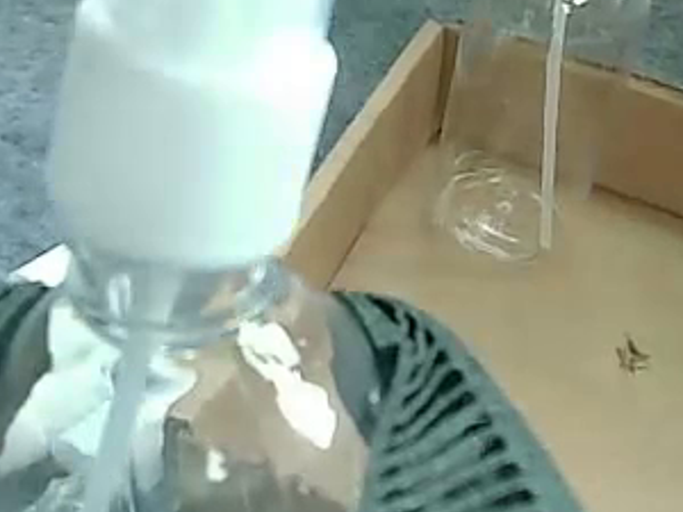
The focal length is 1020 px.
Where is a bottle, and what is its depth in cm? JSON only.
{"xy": [561, 12], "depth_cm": 23.5}
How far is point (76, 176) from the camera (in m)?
0.081
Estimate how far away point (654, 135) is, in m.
0.289
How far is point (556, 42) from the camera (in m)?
0.239
